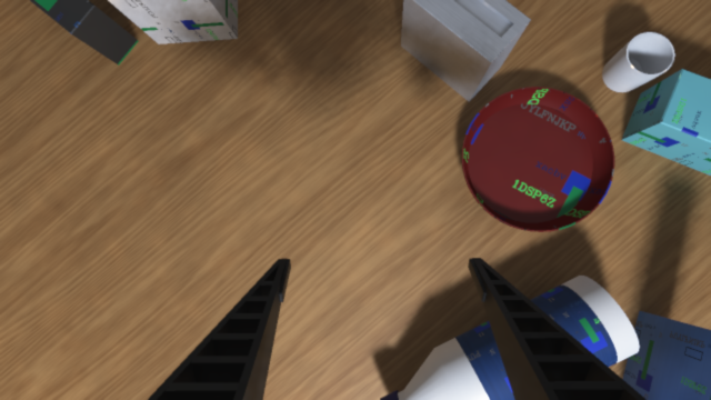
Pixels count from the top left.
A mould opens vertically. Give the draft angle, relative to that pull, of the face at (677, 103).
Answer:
89°.
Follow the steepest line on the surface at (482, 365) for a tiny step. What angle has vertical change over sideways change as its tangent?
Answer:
30°.
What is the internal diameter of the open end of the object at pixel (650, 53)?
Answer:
30 millimeters.
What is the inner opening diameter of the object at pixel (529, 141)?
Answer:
109 millimeters.
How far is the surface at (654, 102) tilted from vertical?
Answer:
0°.
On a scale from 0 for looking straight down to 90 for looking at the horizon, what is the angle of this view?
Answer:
8°.
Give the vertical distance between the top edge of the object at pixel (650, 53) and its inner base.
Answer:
32 millimeters.
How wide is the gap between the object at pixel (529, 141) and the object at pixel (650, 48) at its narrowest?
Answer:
32 millimeters.
